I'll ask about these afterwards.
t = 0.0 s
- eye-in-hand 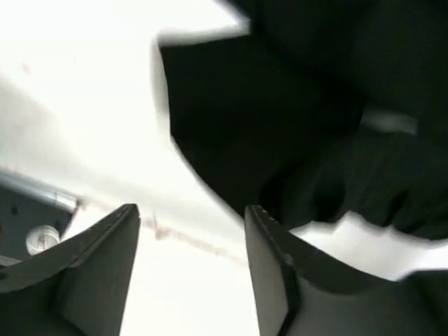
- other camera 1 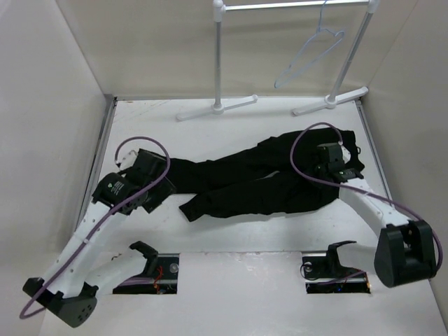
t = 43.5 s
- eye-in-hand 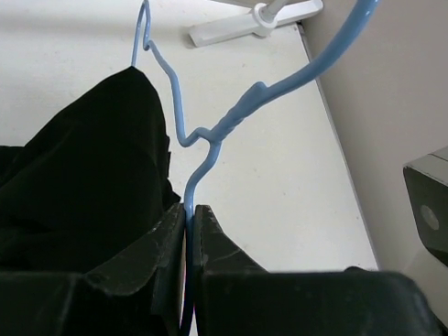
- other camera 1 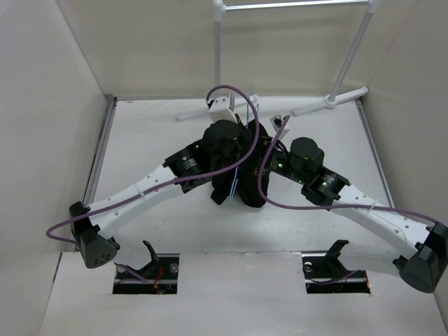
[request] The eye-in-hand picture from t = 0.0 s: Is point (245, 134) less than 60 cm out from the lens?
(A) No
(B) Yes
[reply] (B) Yes
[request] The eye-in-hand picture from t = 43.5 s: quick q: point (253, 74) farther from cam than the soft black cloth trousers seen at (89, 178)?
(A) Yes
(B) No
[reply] (A) Yes
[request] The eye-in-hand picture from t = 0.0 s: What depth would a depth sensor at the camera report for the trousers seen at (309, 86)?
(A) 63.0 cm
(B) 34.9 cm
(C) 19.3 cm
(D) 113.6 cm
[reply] (B) 34.9 cm
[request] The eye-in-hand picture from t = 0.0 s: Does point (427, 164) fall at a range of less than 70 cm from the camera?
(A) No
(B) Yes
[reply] (B) Yes
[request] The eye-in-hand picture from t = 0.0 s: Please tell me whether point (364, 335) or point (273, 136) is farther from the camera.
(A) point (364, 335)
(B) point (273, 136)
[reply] (B) point (273, 136)
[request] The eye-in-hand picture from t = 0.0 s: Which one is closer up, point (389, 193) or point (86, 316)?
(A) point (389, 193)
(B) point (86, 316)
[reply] (B) point (86, 316)
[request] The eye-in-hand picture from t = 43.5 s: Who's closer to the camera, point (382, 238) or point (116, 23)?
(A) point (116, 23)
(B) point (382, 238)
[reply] (A) point (116, 23)
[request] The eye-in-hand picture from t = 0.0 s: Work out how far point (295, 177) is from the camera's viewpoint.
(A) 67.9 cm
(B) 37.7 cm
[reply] (B) 37.7 cm
